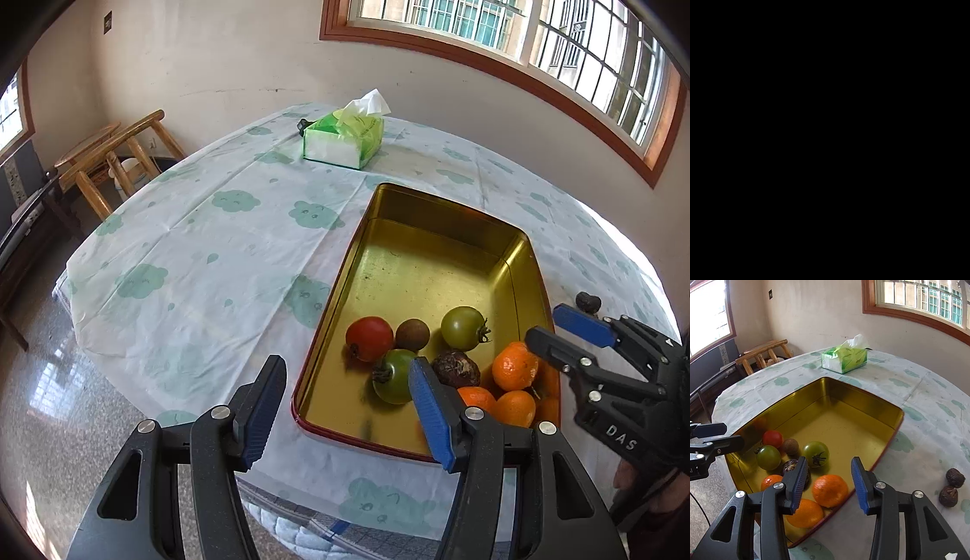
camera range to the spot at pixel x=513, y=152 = 29.5 inches
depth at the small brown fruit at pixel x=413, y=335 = 7.3 inches
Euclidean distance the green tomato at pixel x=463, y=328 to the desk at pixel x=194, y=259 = 9.8 inches
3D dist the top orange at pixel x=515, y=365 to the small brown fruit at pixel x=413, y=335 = 3.3 inches
